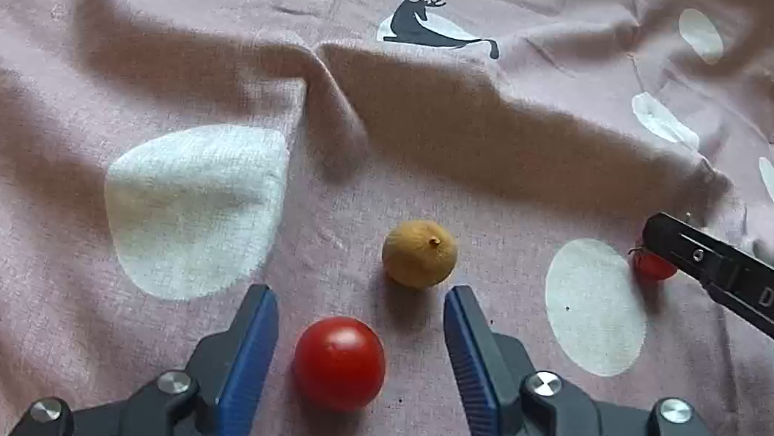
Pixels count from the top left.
Query: Sweeping a vertical line from the image's left edge toward its right, would it reach the small red tomato at (653, 266) before the round red tomato at (339, 363)?
Result: no
Query: If a printed copy of the photo were rotated by 180 degrees twice, where would the pink cloth at (74, 57) be, left or right?
Result: left
Query: Would sliding the small yellowish fruit at (420, 253) leftward in the image start closing the horizontal gap to the small red tomato at (653, 266)?
Result: no
